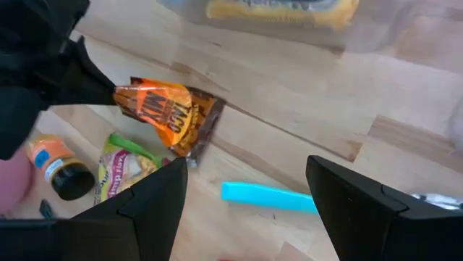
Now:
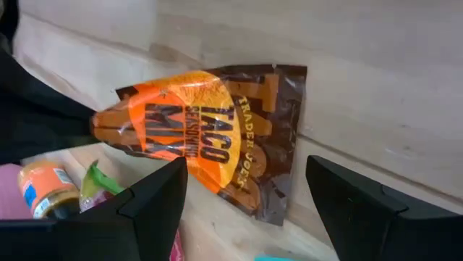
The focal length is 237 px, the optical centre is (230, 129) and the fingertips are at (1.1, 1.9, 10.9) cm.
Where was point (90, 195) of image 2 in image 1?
[112, 151]
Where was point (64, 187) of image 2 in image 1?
[69, 154]
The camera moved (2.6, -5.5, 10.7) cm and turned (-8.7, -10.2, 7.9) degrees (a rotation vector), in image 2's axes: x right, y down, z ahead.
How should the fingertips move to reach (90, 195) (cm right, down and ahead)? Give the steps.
Same point in image 1: (112, 151)
Lens distortion: small
Without the rotation = (112, 151) rotated by (8.7, 10.2, -7.9) degrees = (163, 127)
Disparity in x = 163 - 90 = 73 px
Pixels from centre = 163 - 230 = -67 px
Depth = (focal length * move right - pixels from centre * move ahead) / disparity = (237 * 2.6 - (-67) * 10.7) / 73 = (616.2 - (-716.9)) / 73 = 1333.1 / 73 = 18.3 cm
Right of the camera ~ -11.0 cm
Down from the camera ~ 5.1 cm
From the fingertips = (right, down, depth) - fingertips = (-11.0, 5.1, 18.3) - (1.1, 1.9, 10.9) = (-12.1, 3.2, 7.4) cm
Would the fingertips close on that exact spot? no
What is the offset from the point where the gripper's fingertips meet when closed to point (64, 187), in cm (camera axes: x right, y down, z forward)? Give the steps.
Same point in image 1: (69, 154)
Lens distortion: small
Without the rotation = (69, 154) rotated by (8.7, 10.2, -7.9) degrees = (128, 134)
Disparity in x = 128 - 64 = 64 px
Pixels from centre = 128 - 230 = -102 px
Depth = (focal length * move right - pixels from centre * move ahead) / disparity = (237 * 2.6 - (-102) * 10.7) / 64 = (616.2 - (-1091.4)) / 64 = 1707.6 / 64 = 26.7 cm
Right of the camera ~ -19.0 cm
Down from the camera ~ 6.6 cm
From the fingertips = (right, down, depth) - fingertips = (-19.0, 6.6, 26.7) - (1.1, 1.9, 10.9) = (-20.1, 4.7, 15.8) cm
Would the fingertips close on that exact spot? no
